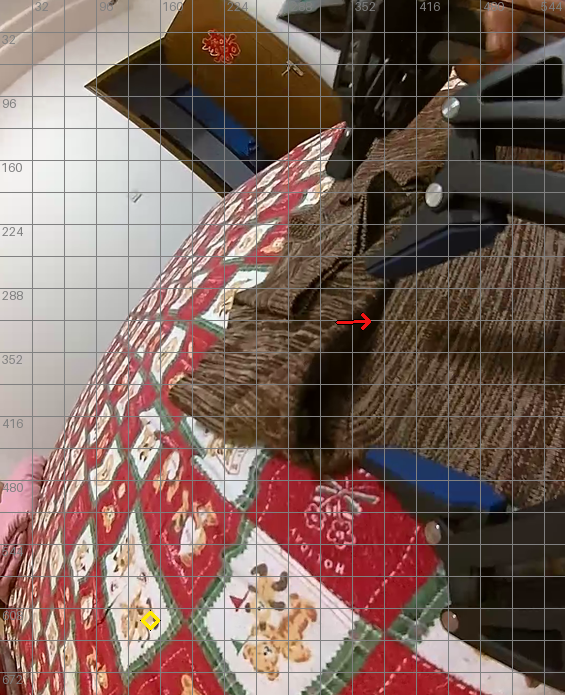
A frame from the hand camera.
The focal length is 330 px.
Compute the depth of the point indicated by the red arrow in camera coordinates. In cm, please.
15.6
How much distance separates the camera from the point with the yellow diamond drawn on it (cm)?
14.2
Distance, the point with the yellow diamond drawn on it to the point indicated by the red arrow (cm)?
23.3
